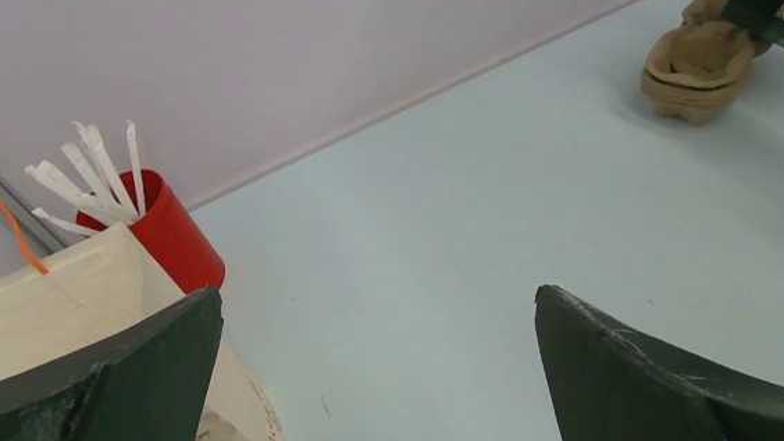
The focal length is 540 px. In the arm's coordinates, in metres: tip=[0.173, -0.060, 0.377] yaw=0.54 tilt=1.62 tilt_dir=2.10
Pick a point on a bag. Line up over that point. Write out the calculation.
Bag: pixel (20, 322)
Where the gripper would land: below the picture
Offset right in the picture ~ -0.303 m
Offset up in the picture ~ 0.128 m
Picture right, in the arm's axes = (cos(yaw), sin(yaw)) = (cos(0.54), sin(0.54)) = (0.858, 0.514)
Picture up, in the arm's axes = (-sin(yaw), cos(yaw)) = (-0.514, 0.858)
Move = offset right * picture right + offset up * picture up = -0.303 * (0.858, 0.514) + 0.128 * (-0.514, 0.858) = (-0.326, -0.046) m
Goal = tip + move = (0.173, -0.060) + (-0.326, -0.046) = (-0.153, -0.106) m
Distance to move = sqrt((-0.326)**2 + (-0.046)**2) = 0.329 m
Lined up already (within 0.02 m)? 0.329 >= 0.02, so no
